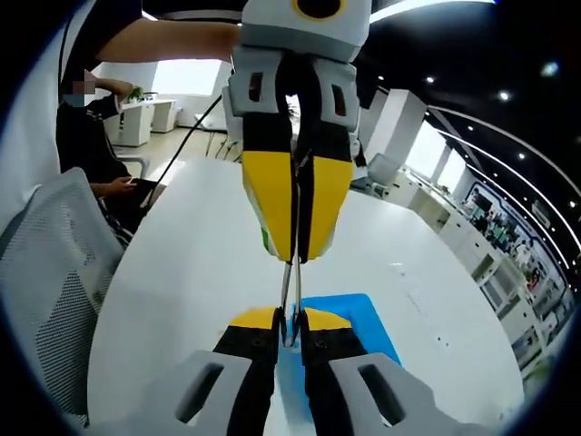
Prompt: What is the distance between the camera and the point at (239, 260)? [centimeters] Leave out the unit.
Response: 31.1

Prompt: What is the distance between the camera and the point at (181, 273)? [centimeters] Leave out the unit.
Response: 24.6

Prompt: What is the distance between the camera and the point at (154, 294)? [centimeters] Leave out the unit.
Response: 20.0

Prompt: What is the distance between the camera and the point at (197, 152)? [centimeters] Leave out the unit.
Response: 263.1

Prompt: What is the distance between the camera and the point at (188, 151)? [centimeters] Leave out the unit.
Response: 255.3

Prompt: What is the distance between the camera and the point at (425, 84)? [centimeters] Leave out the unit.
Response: 233.3

